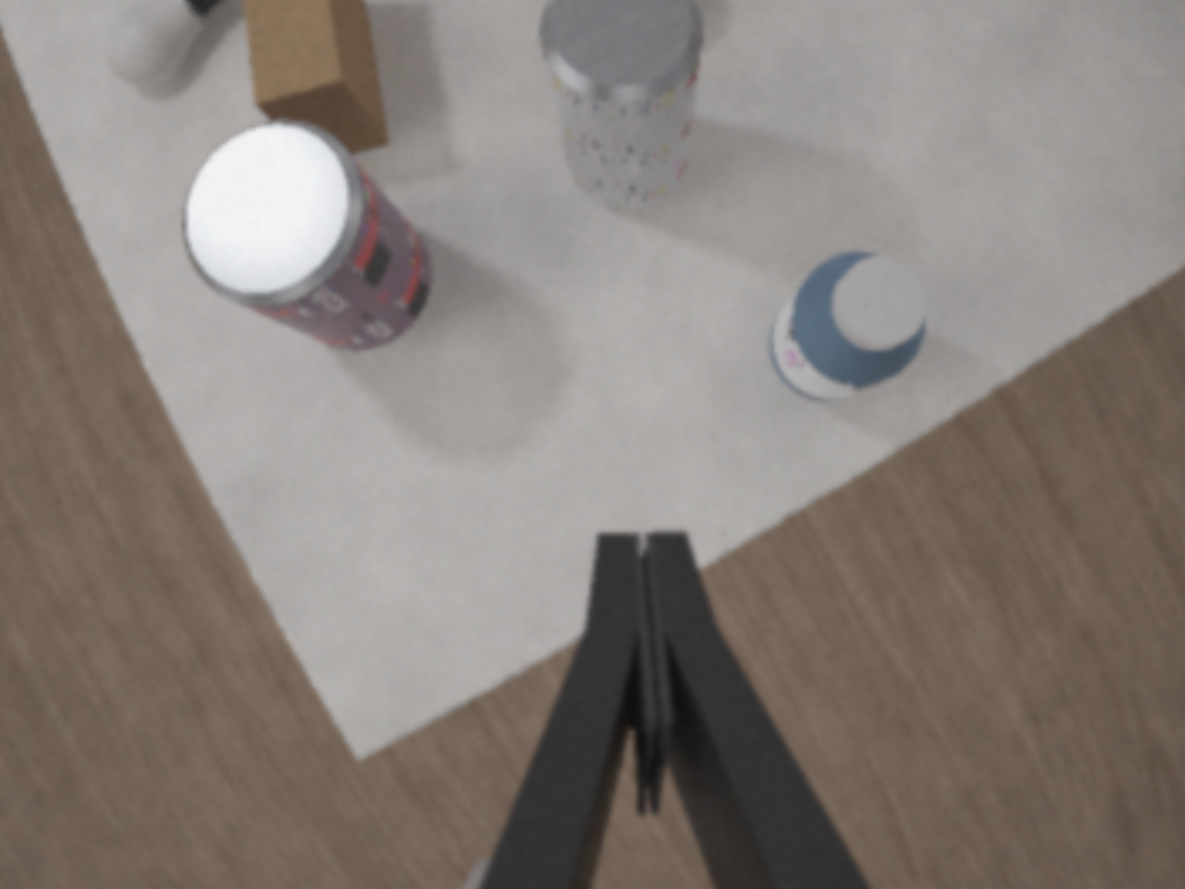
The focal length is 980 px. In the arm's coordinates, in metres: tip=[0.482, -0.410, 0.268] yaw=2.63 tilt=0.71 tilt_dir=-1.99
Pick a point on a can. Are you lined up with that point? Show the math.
Can: at (624, 79)
Where the gripper would land if lowered straight down: (638, 516)
Offset right in the image ≈ -0.001 m
Offset up in the image ≈ 0.139 m
Image right, in the arm's axes = (cos(yaw), sin(yaw)) = (cos(2.63), sin(2.63)) = (-0.872, 0.490)
Image up, in the arm's axes = (-sin(yaw), cos(yaw)) = (-0.490, -0.872)
Move = offset right × image right + offset up × image up = -0.001 × (-0.872, 0.490) + 0.139 × (-0.490, -0.872) = (-0.067, -0.122) m
Goal = tip + move = (0.482, -0.410) + (-0.067, -0.122) = (0.415, -0.532) m
Distance to move = √((-0.067)² + (-0.122)²) = 0.139 m
Lined up (within 0.02 m)? 0.139 ≥ 0.02, so no
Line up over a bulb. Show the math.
Bulb: at (163, 28)
Where the gripper would land if lowered straight down: (638, 516)
Offset right in the image ≈ -0.218 m
Offset up in the image ≈ 0.231 m
Image right, in the arm's axes = (cos(yaw), sin(yaw)) = (cos(2.63), sin(2.63)) = (-0.872, 0.490)
Image up, in the arm's axes = (-sin(yaw), cos(yaw)) = (-0.490, -0.872)
Move = offset right × image right + offset up × image up = -0.218 × (-0.872, 0.490) + 0.231 × (-0.490, -0.872) = (0.077, -0.308) m
Goal = tip + move = (0.482, -0.410) + (0.077, -0.308) = (0.559, -0.718) m
Distance to move = √(0.077² + (-0.308)²) = 0.317 m
Already lined up (within 0.02 m)? 0.317 ≥ 0.02, so no
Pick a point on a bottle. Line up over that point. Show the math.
Bottle: at (850, 324)
Where the gripper would land if lowered straight down: (638, 516)
Offset right in the image ≈ 0.070 m
Offset up in the image ≈ 0.065 m
Image right, in the arm's axes = (cos(yaw), sin(yaw)) = (cos(2.63), sin(2.63)) = (-0.872, 0.490)
Image up, in the arm's axes = (-sin(yaw), cos(yaw)) = (-0.490, -0.872)
Move = offset right × image right + offset up × image up = 0.070 × (-0.872, 0.490) + 0.065 × (-0.490, -0.872) = (-0.093, -0.022) m
Goal = tip + move = (0.482, -0.410) + (-0.093, -0.022) = (0.389, -0.432) m
Distance to move = √((-0.093)² + (-0.022)²) = 0.096 m
Already lined up (within 0.02 m)? 0.096 ≥ 0.02, so no
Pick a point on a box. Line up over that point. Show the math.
Box: at (311, 38)
Where the gripper would land if lowered straight down: (638, 516)
Offset right in the image ≈ -0.124 m
Offset up in the image ≈ 0.191 m
Image right, in the arm's axes = (cos(yaw), sin(yaw)) = (cos(2.63), sin(2.63)) = (-0.872, 0.490)
Image up, in the arm's axes = (-sin(yaw), cos(yaw)) = (-0.490, -0.872)
Move = offset right × image right + offset up × image up = -0.124 × (-0.872, 0.490) + 0.191 × (-0.490, -0.872) = (0.015, -0.227) m
Goal = tip + move = (0.482, -0.410) + (0.015, -0.227) = (0.497, -0.637) m
Distance to move = √(0.015² + (-0.227)²) = 0.227 m
Already lined up (within 0.02 m)? 0.227 ≥ 0.02, so no
